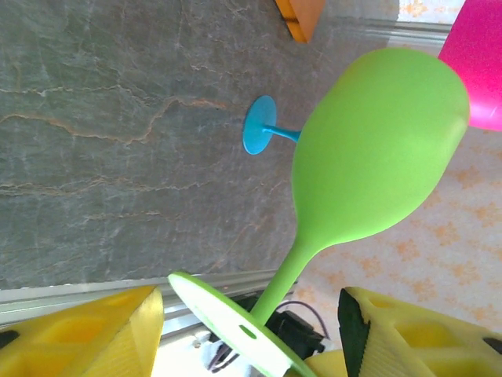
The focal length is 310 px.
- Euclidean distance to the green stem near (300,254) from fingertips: 4.8 centimeters
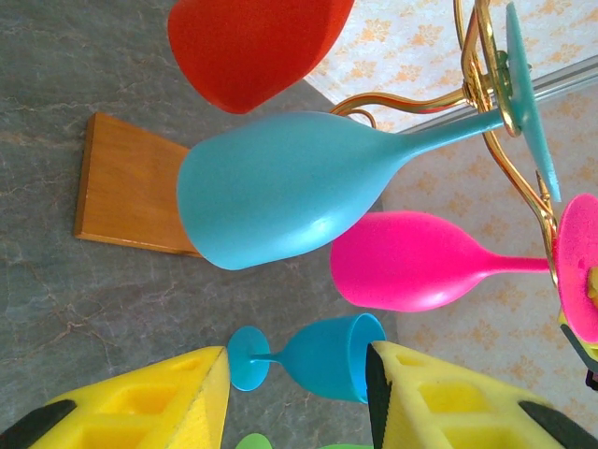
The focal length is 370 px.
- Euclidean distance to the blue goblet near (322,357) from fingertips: 26.5 centimeters
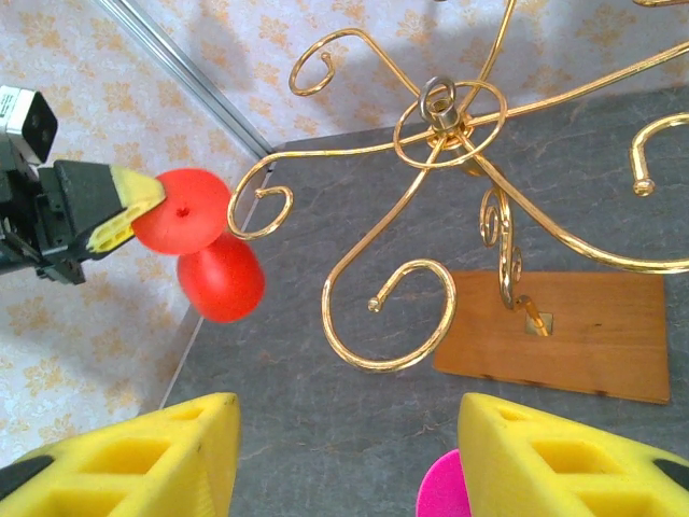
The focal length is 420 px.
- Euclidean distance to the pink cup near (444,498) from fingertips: 24.6 centimeters
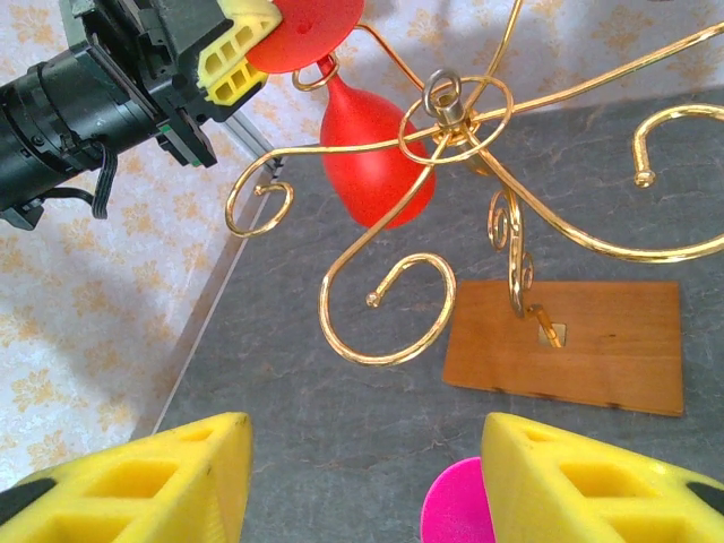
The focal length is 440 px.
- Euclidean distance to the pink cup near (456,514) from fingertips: 25.0 centimeters
